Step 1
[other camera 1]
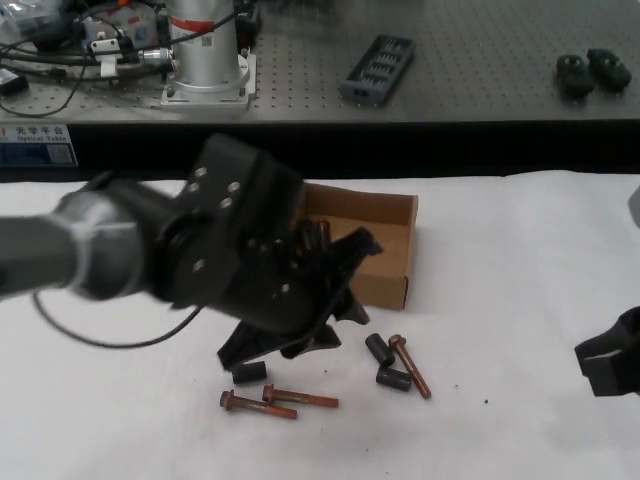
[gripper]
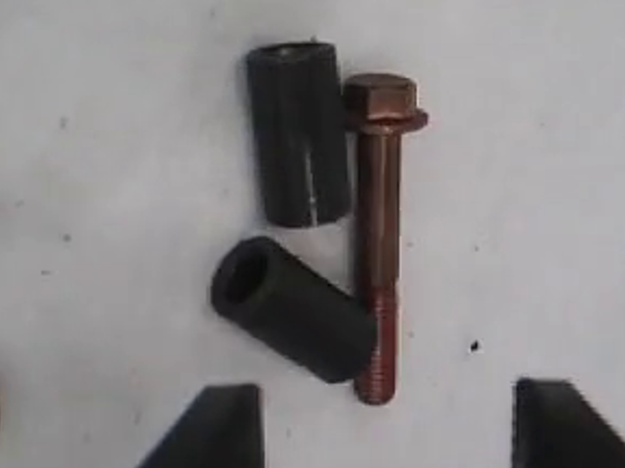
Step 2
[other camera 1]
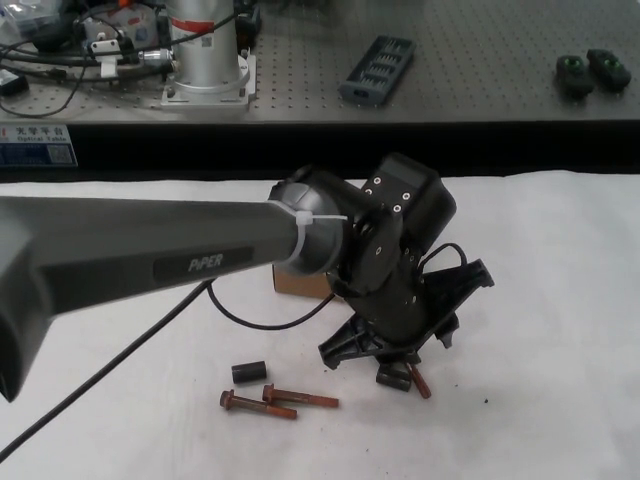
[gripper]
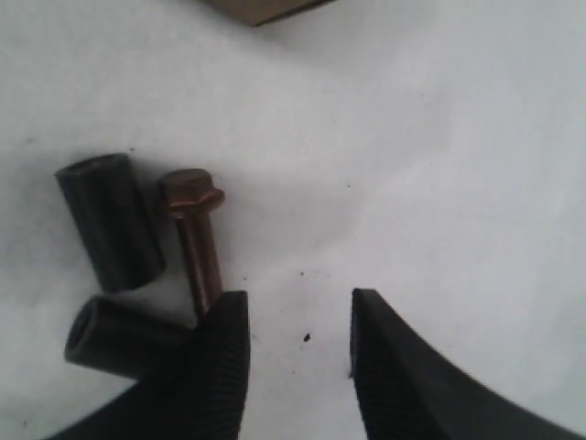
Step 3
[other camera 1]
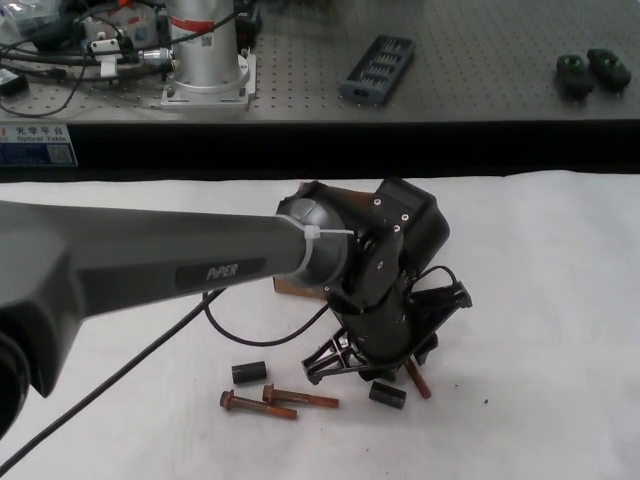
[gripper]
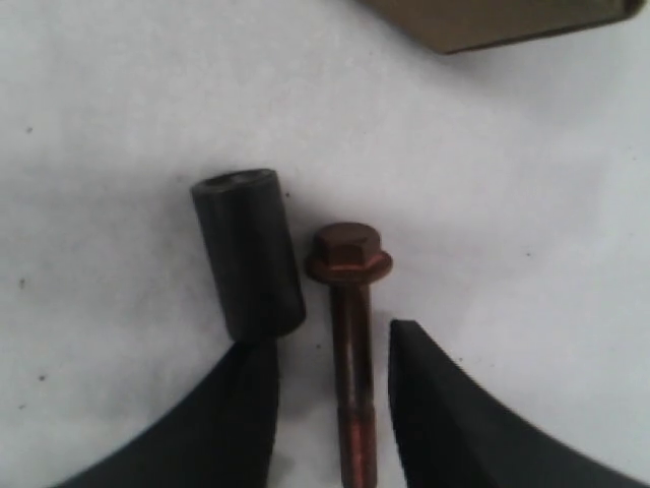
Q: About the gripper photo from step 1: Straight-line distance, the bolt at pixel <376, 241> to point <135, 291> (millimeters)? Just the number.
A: 53
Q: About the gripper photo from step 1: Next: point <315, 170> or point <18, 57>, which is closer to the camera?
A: point <18, 57>
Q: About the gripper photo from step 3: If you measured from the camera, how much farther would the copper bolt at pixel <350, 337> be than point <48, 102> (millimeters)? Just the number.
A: 25
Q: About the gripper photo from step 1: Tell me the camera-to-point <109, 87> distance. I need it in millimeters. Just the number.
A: 191
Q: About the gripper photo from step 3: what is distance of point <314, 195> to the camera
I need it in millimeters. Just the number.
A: 120
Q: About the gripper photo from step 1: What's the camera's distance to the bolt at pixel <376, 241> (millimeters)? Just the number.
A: 228
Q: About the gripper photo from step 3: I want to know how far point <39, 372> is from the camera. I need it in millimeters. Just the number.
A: 105
